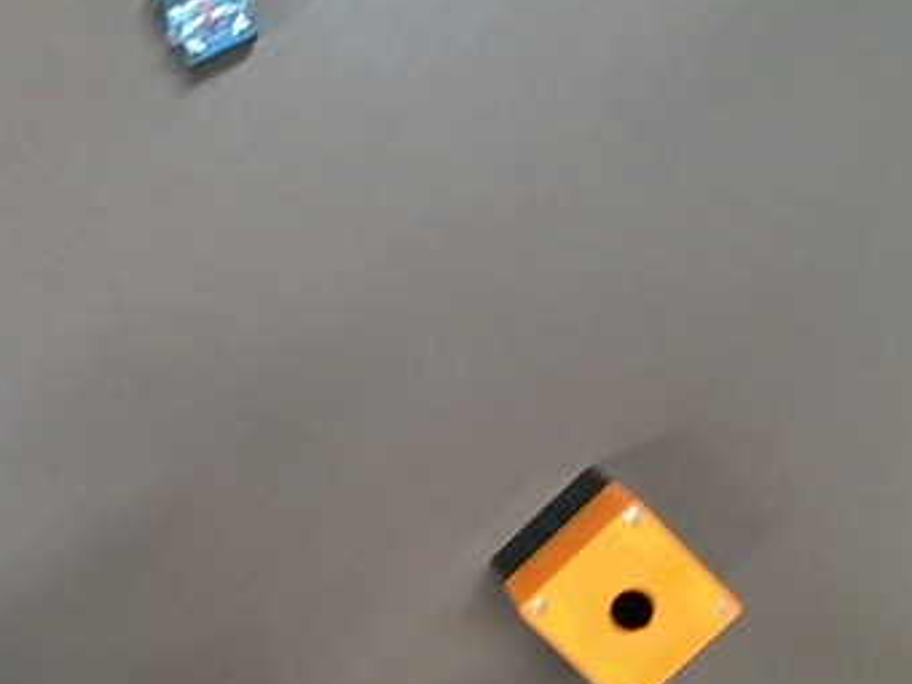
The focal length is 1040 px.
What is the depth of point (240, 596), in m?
0.52
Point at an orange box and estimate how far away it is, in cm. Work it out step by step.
Location: (599, 575)
Edges: (536, 515), (686, 664)
Span in pixels = sqrt((686 - 536)^2 + (664 - 515)^2) = 211 px
Actual span: about 9.8 cm
Distance from the camera = focal length * actual span / span in pixels = 1040 * 9.8 / 211 = 48.3 cm
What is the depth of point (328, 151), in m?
0.47
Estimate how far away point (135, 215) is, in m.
0.48
